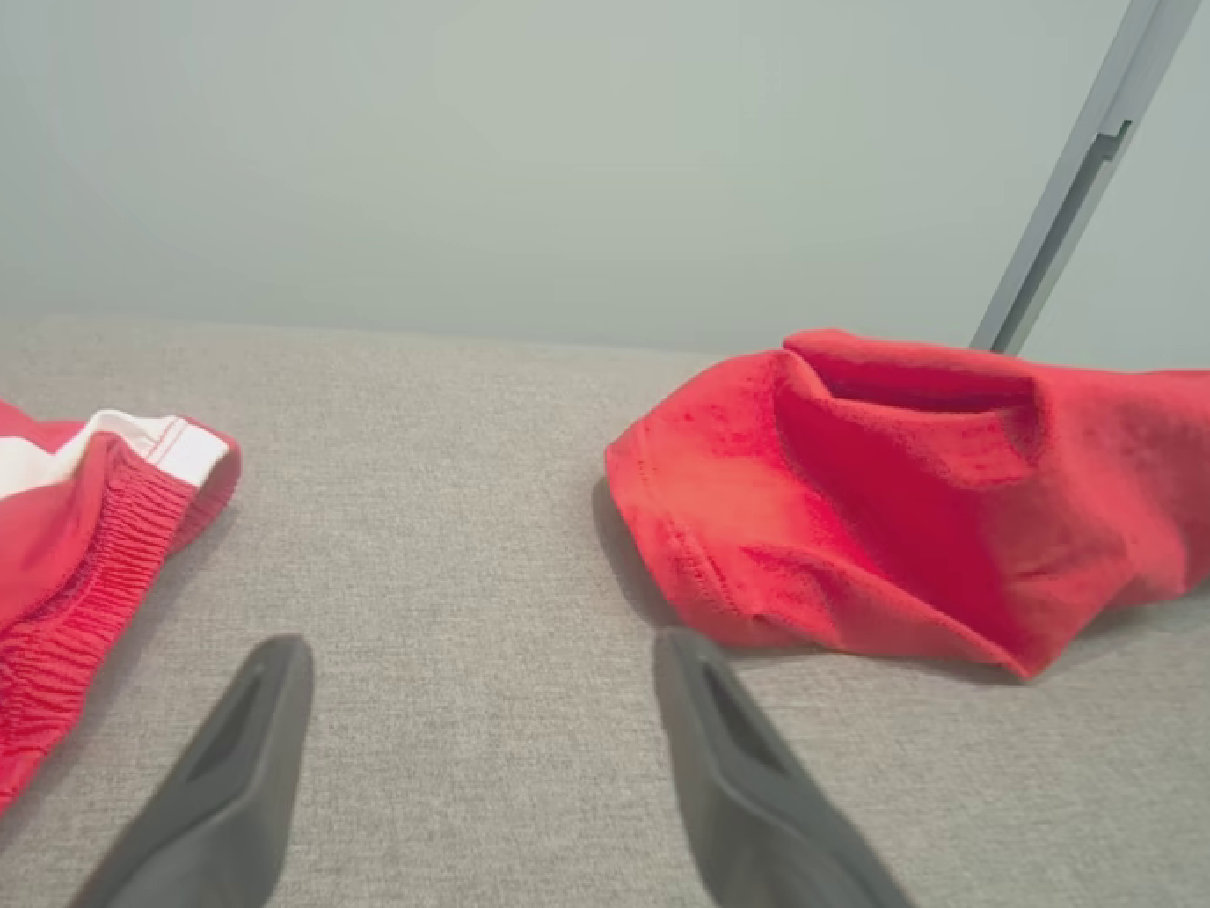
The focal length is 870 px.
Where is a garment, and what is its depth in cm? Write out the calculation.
Position in the image: (899, 498)
Edge pixels: (1074, 635), (1098, 372)
Apparent size = sqrt((1098 - 1074)**2 + (635 - 372)**2) = 264 px
Actual size ~ 7.8 cm
Distance = focal length * actual size / apparent size = 870 * 7.8 / 264 = 25.7 cm
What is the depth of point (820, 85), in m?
0.68
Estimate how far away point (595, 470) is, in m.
0.34
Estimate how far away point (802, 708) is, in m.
0.25
